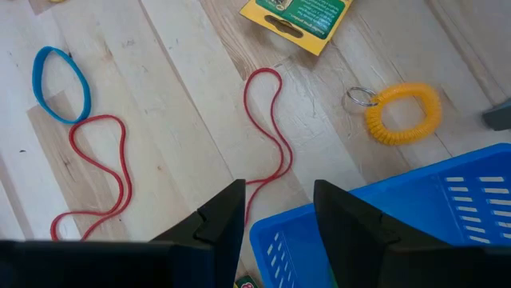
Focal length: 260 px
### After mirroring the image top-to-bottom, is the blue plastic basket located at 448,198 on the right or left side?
Right.

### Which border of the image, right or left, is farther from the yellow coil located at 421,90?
Left.

